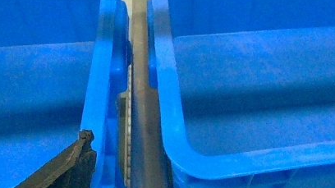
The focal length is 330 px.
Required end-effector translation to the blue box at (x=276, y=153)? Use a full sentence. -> Along the gripper's own axes, the blue box at (x=276, y=153) is offset from the fingertips by 35 mm right, 71 mm down and 74 mm forward.
